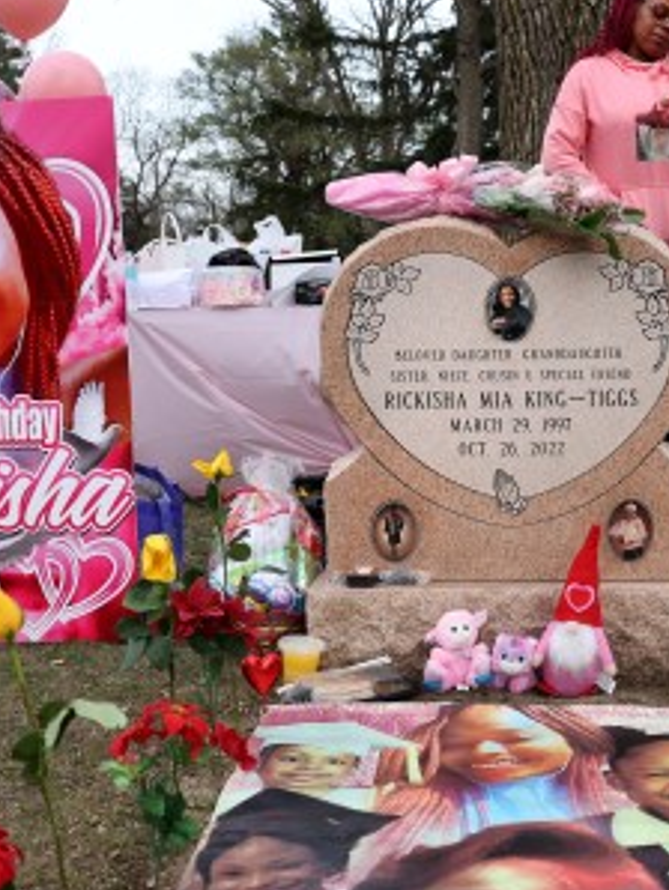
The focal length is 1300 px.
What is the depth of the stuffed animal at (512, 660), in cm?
353.7
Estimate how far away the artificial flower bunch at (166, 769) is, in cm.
215.2
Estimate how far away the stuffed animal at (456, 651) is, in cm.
353.3
